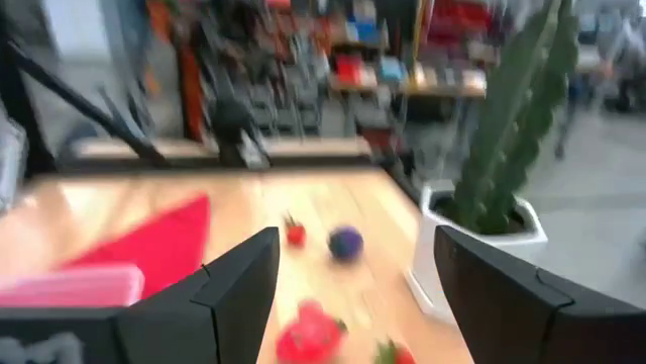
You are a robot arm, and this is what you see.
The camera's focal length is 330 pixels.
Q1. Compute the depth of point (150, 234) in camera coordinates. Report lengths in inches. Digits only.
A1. 19.8

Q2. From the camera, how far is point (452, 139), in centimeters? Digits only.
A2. 341.2

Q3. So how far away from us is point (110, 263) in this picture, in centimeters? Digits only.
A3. 44.1

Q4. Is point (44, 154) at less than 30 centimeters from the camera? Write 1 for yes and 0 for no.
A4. 0

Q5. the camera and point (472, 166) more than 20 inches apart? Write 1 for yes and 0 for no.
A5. 0

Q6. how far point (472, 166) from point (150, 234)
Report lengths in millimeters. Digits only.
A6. 467

